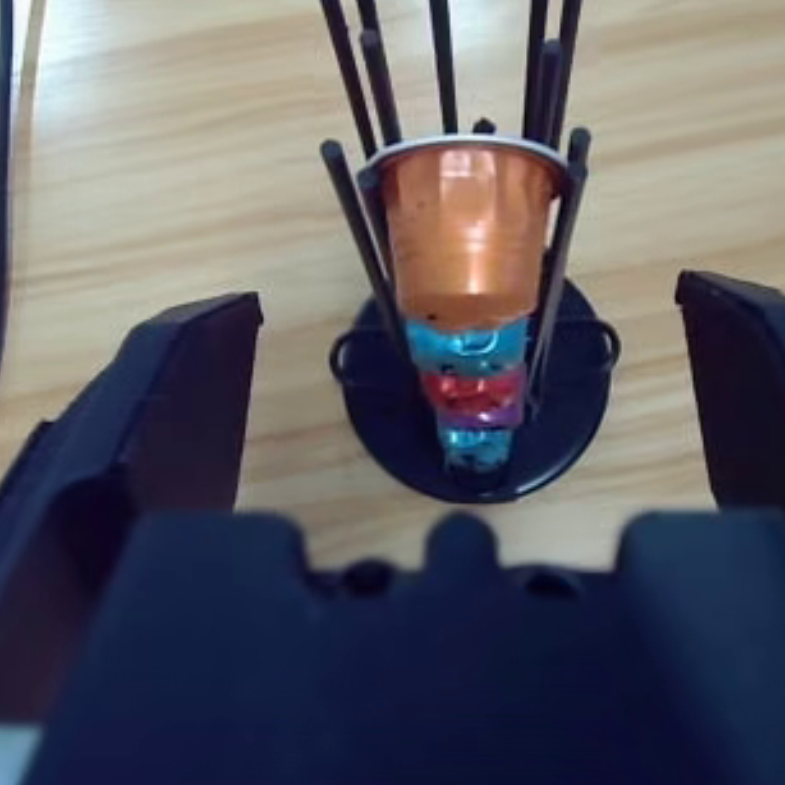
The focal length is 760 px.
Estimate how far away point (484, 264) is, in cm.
11.9
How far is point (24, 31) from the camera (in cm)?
38.1
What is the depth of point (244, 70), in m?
0.370
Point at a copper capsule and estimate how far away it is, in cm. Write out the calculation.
Position in the image: (469, 198)
Opposite edges: (469, 136), (469, 328)
Span in the image = 328 - 136 = 192 px
Real span ≈ 3.1 cm
Distance = focal length * real span / span in the image = 760 * 3.1 / 192 = 12.3 cm
